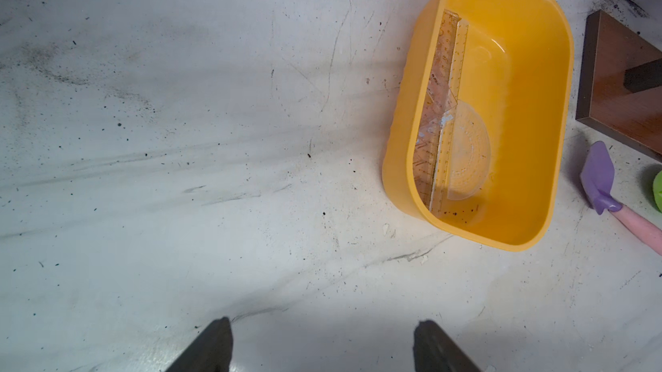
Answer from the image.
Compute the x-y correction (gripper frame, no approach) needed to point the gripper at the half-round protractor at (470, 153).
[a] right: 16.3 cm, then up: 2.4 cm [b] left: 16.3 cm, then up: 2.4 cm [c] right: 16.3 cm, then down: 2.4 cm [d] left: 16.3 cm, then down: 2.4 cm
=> [c]
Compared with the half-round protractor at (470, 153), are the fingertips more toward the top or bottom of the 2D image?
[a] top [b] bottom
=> [b]
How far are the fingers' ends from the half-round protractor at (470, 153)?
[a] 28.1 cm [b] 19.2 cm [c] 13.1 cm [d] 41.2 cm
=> [a]
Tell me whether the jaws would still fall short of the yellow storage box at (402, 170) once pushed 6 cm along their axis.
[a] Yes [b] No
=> [a]
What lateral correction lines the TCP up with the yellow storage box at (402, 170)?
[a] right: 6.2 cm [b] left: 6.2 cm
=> [a]
